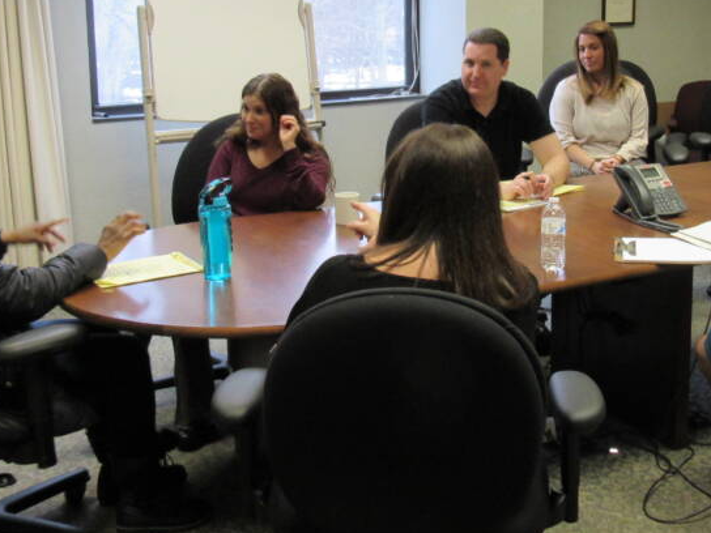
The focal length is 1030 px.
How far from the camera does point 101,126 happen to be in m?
4.76

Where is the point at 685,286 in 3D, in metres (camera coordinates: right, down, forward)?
(0.92, 0.06, 2.81)

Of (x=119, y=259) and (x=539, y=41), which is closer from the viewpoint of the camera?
(x=119, y=259)

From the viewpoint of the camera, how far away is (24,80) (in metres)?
4.42

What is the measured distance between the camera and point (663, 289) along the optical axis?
286 cm

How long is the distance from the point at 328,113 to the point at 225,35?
83cm

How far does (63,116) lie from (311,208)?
1792 mm

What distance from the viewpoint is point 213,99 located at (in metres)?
4.54

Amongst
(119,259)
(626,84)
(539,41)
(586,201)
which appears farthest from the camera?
(539,41)

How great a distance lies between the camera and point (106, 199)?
4.85 metres

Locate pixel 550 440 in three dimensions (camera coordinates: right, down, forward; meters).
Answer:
(0.55, 0.49, 2.90)

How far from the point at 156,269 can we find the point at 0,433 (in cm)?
57

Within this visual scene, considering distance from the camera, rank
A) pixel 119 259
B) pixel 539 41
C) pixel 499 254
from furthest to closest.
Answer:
pixel 539 41
pixel 119 259
pixel 499 254

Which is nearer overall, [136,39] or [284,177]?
[284,177]

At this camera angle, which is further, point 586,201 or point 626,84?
point 626,84

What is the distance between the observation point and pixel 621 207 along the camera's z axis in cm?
310

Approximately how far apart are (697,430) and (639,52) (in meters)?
3.42

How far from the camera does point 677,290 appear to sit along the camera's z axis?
9.25 ft

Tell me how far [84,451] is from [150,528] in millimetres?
606

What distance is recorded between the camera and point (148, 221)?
4.92 m

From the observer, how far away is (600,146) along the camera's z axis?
4.32 metres

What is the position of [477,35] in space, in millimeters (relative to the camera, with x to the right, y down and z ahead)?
(420, -795, 3493)

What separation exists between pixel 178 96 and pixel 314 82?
0.65 meters
